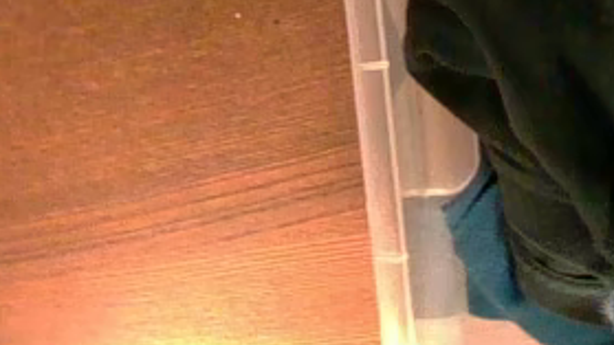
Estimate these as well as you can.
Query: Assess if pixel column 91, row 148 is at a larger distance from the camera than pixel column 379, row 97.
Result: yes
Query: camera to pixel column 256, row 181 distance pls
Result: approx. 34.2 cm
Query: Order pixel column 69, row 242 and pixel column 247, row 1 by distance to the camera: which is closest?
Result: pixel column 247, row 1
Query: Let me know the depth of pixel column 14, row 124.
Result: approx. 36.8 cm
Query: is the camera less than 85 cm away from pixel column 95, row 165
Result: yes
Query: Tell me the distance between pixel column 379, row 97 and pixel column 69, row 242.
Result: approx. 24.3 cm
